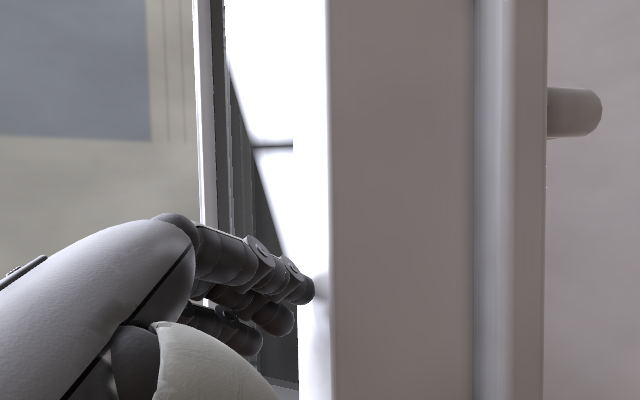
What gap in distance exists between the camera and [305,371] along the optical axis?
0.20 metres

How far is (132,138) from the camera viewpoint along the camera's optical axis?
2.72 meters

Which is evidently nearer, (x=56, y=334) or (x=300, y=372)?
(x=56, y=334)

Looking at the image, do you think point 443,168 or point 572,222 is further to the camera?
point 572,222

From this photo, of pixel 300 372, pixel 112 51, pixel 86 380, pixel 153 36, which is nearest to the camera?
pixel 86 380

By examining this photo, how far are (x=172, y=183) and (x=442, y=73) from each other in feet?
9.76

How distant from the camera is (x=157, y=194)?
9.475ft

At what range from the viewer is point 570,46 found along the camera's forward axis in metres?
0.83

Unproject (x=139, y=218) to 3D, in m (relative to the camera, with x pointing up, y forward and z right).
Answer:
(-0.104, 2.771, -1.014)

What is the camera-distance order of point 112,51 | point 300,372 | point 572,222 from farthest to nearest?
point 112,51 > point 572,222 > point 300,372

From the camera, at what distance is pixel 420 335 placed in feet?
0.58

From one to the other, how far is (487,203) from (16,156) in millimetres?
2428

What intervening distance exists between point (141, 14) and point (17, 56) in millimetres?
802

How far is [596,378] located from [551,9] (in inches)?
25.20

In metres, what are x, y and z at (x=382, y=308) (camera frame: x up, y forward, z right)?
(-0.038, 0.171, 0.022)

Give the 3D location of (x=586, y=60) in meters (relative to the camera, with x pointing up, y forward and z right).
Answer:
(0.234, 0.826, 0.446)

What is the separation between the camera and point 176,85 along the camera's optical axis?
3.01m

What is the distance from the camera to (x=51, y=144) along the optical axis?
2300 mm

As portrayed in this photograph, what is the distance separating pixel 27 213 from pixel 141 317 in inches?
97.64

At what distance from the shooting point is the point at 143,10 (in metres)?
2.77

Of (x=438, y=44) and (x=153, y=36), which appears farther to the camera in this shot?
(x=153, y=36)

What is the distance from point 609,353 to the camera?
841 millimetres

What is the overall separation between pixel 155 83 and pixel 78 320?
3.02m
